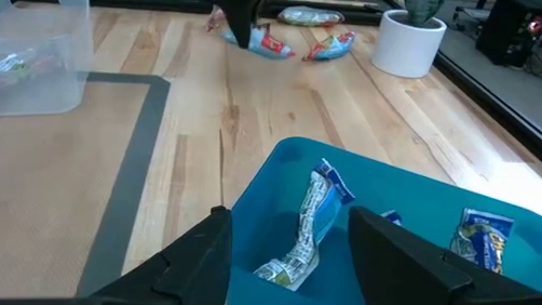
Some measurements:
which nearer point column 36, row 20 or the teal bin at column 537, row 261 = the teal bin at column 537, row 261
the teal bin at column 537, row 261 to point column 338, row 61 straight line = 0.419 metres
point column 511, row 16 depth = 3.053 metres
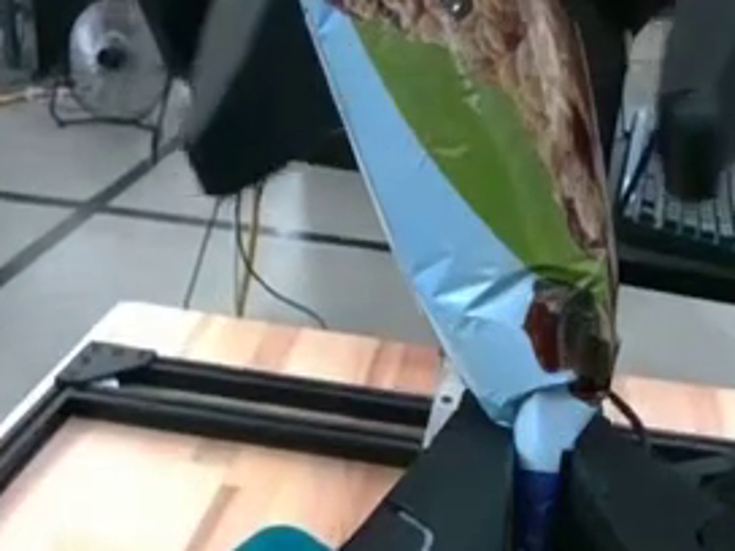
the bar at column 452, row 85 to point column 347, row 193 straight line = 3.286 metres
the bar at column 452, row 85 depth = 0.087 metres
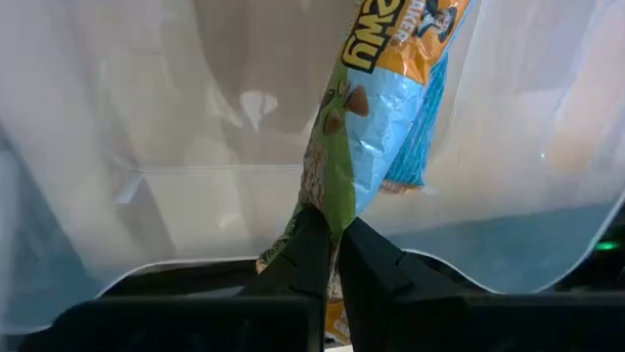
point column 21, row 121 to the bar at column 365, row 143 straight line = 0.156 metres
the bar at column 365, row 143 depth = 0.086 metres
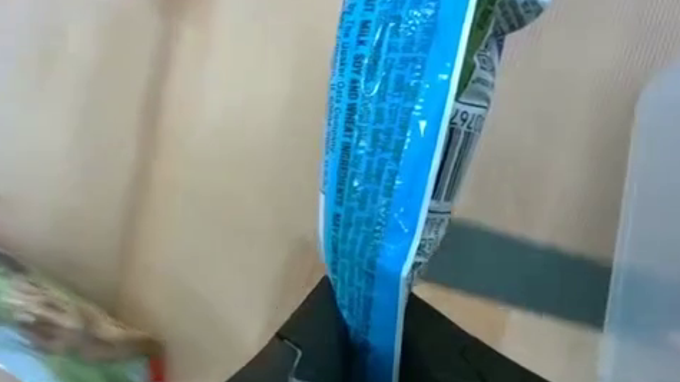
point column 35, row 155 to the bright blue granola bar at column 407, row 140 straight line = 0.148 metres
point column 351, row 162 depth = 0.079 metres
